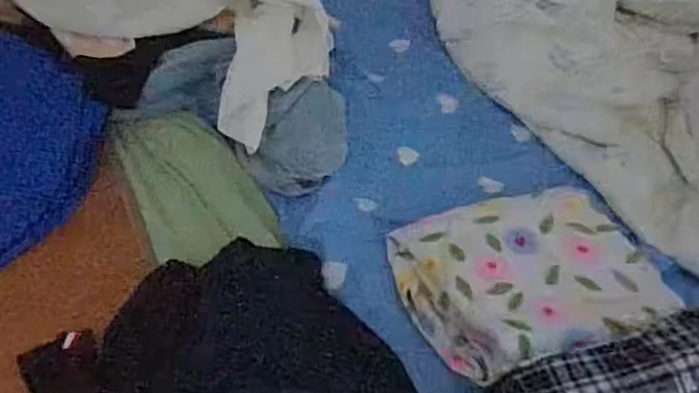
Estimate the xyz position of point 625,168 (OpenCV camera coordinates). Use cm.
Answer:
(33.4, -3.8, 82.6)

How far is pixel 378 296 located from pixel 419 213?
0.404ft

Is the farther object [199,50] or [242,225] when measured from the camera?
[199,50]

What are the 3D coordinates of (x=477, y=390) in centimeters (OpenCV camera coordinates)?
(11.5, 17.7, 63.6)

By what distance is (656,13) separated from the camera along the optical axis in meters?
0.953

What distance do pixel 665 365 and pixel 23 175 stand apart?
0.739 m

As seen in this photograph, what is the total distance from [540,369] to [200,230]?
0.410 m

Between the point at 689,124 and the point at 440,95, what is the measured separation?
0.303m

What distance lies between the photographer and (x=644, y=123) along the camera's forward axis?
0.839m

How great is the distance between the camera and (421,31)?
100.1 centimetres

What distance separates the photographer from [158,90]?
878 mm

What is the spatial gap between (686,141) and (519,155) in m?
0.188

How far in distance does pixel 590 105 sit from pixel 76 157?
68.1 cm

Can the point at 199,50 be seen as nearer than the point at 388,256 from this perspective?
No

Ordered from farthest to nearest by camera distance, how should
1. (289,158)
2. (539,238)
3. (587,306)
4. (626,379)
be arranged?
1. (289,158)
2. (539,238)
3. (587,306)
4. (626,379)

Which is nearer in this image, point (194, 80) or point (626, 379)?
point (626, 379)

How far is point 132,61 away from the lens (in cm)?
89.0

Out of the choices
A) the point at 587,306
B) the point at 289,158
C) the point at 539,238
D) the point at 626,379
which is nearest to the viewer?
the point at 626,379

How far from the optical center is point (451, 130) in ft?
2.916

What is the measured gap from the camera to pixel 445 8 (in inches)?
39.00

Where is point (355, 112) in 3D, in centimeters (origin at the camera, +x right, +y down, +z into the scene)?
(0.6, -11.6, 87.5)

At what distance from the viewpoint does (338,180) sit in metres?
0.801

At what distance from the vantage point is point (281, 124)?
0.848 m
